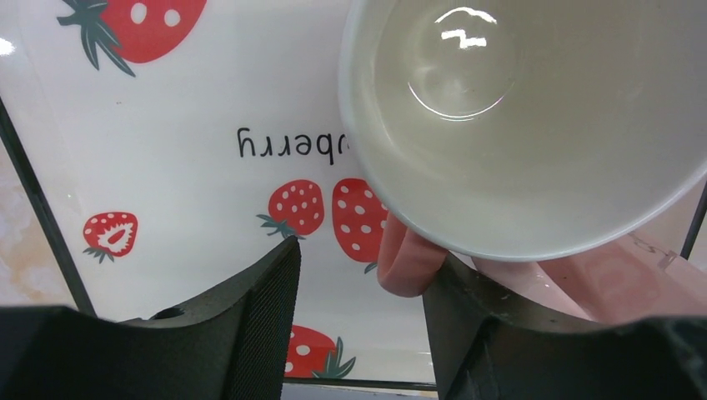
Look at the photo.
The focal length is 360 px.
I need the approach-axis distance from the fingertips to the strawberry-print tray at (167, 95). The remaining forward travel before the fingers are even with the strawberry-print tray at (167, 95) is 0.079 meters.
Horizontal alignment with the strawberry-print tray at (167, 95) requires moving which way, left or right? From the hand's current position, the strawberry-print tray at (167, 95) is to the left.
